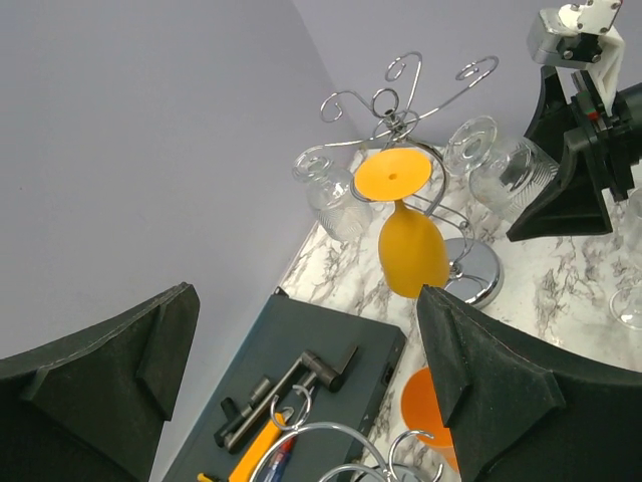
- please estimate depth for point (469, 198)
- Measured from the camera, point (469, 198) is 30.1 inches away.
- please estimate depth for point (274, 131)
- Measured from the camera, point (274, 131) is 32.3 inches away.
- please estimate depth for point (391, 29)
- Measured from the camera, point (391, 29) is 30.3 inches away.
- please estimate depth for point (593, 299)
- Measured from the camera, point (593, 299) is 21.7 inches away.
